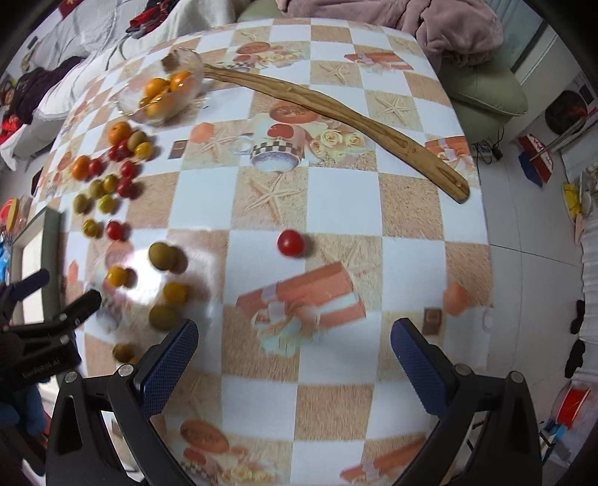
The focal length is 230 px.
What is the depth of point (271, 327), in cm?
17.9
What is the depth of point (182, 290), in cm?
17.6
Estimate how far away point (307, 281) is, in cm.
18.4
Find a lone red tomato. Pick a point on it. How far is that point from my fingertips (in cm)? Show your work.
Where the fingertips would meet: at (295, 318), depth ≈ 12.9 cm
Lone red tomato: at (291, 243), depth ≈ 17.4 cm
Forward = object depth − fingertip depth = 17.4 − 12.9 = 4.5 cm
Right of the fingertips ≈ -0.3 cm
Down from the fingertips ≈ -4.6 cm
Distance = √(forward² + right² + down²) = √(4.5² + (-0.3)² + (-4.6)²) = 6.4 cm
